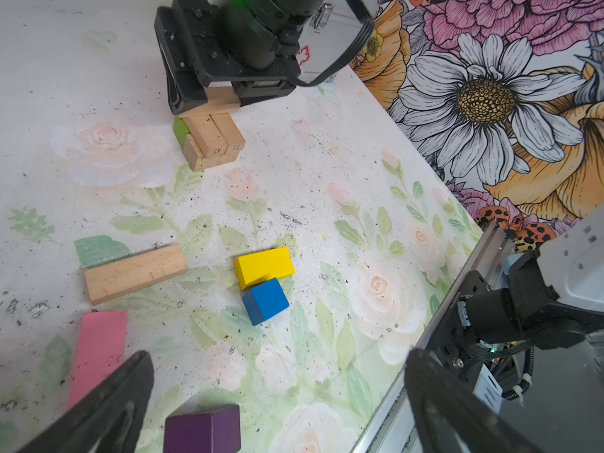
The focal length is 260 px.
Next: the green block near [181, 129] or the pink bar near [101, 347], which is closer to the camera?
the pink bar
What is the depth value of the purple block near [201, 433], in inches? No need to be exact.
about 7 in
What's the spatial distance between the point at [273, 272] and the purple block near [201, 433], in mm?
about 136 mm
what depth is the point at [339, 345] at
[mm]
about 296 mm
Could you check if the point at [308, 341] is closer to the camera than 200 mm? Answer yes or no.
no
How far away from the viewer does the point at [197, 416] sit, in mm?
about 187 mm
